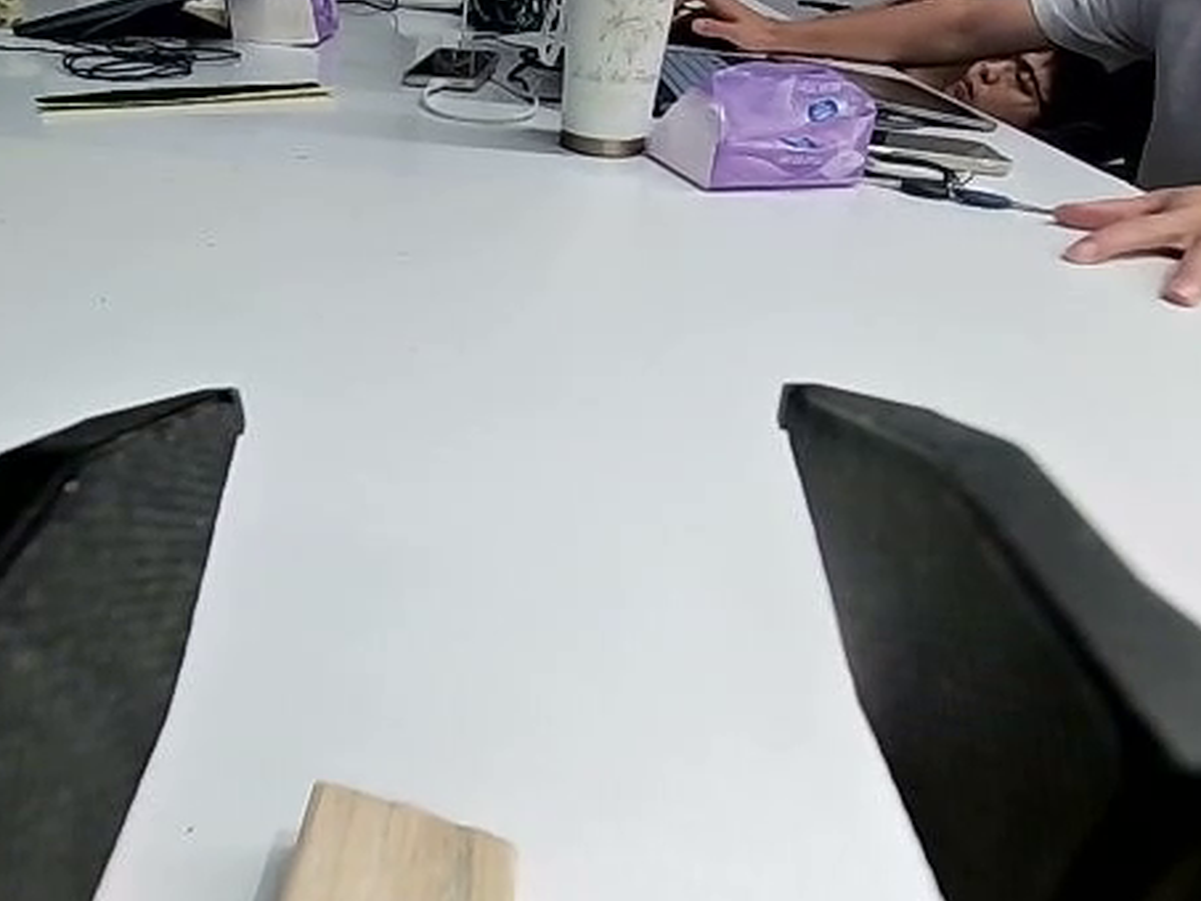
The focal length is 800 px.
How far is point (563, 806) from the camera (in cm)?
15.7
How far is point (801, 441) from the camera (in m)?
0.095
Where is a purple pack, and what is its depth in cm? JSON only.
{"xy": [772, 125], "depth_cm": 50.0}
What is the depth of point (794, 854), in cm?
15.4
